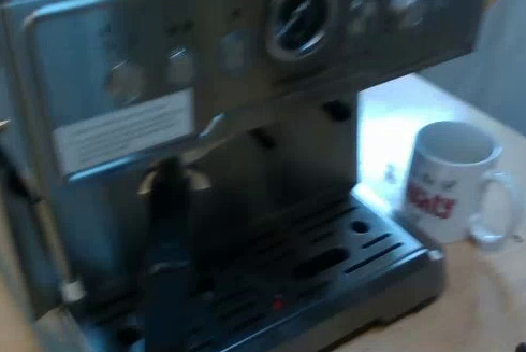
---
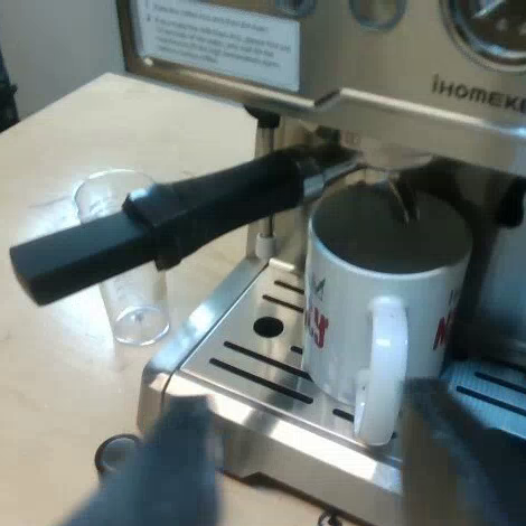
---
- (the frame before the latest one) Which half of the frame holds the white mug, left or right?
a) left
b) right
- b
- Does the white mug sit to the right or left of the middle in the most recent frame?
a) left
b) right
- b
